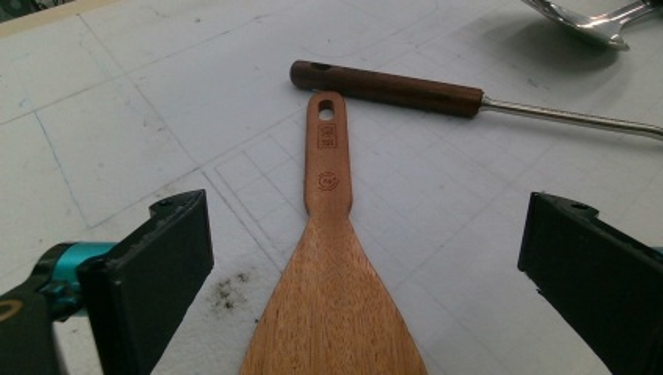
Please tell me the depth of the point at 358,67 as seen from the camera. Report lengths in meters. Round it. roughly 0.25 m
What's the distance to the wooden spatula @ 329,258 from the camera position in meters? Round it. roughly 0.15 m
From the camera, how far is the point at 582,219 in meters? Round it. roughly 0.08 m
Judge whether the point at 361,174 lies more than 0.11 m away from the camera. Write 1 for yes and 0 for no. 1
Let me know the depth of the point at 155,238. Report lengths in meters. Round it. roughly 0.07 m
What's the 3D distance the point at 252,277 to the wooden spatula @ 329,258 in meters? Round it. roughly 0.04 m
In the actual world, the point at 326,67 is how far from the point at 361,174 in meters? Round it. roughly 0.09 m
